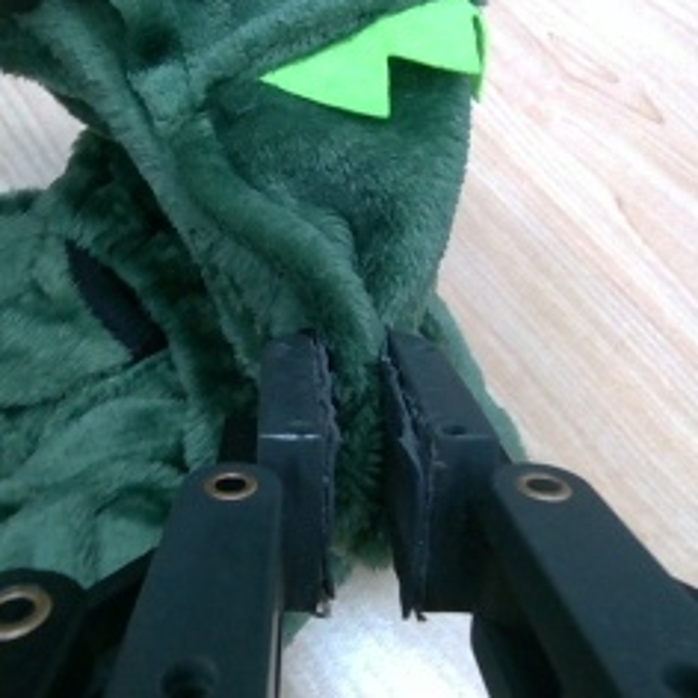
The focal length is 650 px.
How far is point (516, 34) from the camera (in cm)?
27.4
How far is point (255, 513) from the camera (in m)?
0.062
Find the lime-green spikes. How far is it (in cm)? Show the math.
Pixel: (383, 54)
Endpoints: (276, 88), (483, 41)
Span in the image = √((483 - 276)² + (88 - 41)²) = 212 px
Physical span ≈ 3.2 cm
Depth = focal length · physical span / span in the image = 650 · 3.2 / 212 = 9.8 cm
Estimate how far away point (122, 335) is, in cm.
15.8
